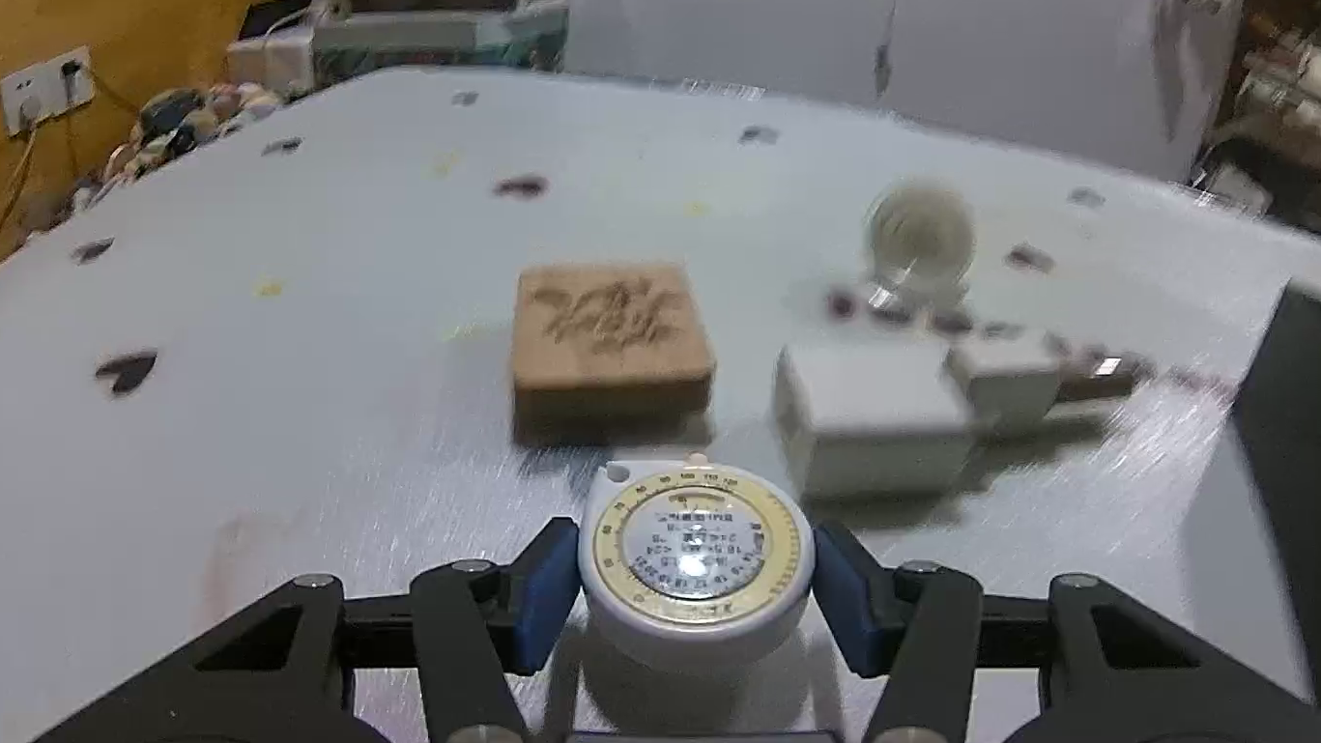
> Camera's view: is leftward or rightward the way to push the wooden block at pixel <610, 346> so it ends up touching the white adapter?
rightward
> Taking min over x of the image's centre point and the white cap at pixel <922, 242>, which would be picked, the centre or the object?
the centre
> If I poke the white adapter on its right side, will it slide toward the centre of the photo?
yes
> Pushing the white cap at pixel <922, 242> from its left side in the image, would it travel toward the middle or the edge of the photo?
the edge
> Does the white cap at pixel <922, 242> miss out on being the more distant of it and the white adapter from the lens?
no
